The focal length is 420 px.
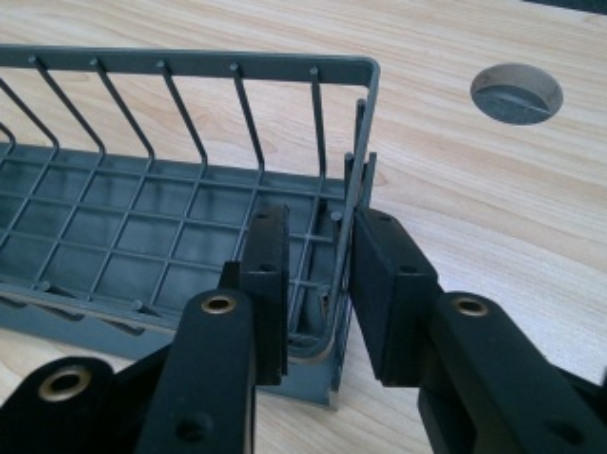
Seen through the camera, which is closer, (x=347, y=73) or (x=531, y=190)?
(x=347, y=73)

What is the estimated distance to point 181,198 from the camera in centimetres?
20.2

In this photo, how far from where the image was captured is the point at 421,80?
0.260 meters

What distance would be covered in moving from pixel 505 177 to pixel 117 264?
201mm

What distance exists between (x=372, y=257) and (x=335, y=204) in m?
0.104

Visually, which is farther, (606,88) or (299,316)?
(606,88)

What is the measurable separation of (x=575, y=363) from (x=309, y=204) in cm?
13.0

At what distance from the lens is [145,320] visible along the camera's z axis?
104 millimetres

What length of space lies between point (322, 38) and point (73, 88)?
18.2 centimetres

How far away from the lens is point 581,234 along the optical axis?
20.3 cm

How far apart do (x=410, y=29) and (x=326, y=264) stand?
0.640 feet

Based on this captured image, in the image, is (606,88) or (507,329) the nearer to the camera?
(507,329)

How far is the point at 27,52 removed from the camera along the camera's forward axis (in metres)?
0.160

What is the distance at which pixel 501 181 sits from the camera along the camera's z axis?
0.221 metres

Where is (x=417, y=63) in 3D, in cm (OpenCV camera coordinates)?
(7.3, -10.5, 26.8)

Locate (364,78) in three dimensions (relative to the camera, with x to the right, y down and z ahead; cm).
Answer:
(2.0, -4.8, 13.5)

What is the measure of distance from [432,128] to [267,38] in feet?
0.451

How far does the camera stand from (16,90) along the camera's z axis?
0.296m

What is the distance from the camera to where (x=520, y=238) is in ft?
0.671

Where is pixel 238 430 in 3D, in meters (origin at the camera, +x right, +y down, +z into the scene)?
(-0.008, 0.024, 0.048)

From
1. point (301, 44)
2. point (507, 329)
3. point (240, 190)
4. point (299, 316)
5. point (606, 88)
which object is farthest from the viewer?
point (301, 44)

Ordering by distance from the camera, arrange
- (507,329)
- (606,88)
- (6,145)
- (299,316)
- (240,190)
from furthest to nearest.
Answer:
(606,88) → (6,145) → (240,190) → (299,316) → (507,329)

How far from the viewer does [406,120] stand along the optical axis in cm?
24.7
